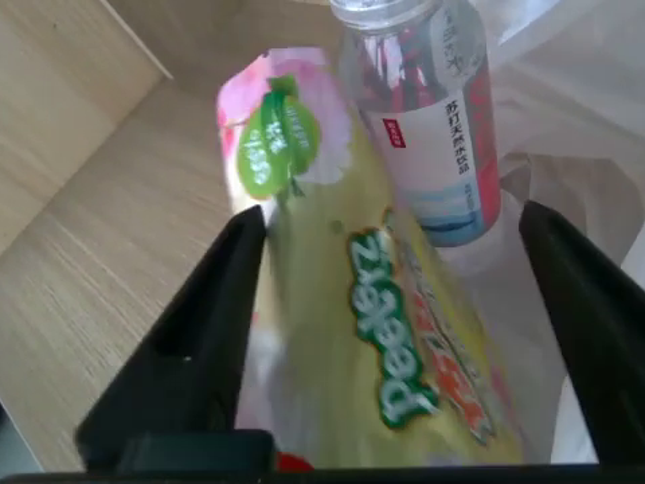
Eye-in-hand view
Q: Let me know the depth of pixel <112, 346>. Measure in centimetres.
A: about 35.8 cm
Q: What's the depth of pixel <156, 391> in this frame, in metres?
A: about 0.073 m
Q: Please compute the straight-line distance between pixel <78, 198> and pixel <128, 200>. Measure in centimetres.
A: about 7.4 cm
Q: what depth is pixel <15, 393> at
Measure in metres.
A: about 0.373 m
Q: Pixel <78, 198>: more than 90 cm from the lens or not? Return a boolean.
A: false
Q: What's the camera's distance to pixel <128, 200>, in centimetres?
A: about 44.1 cm
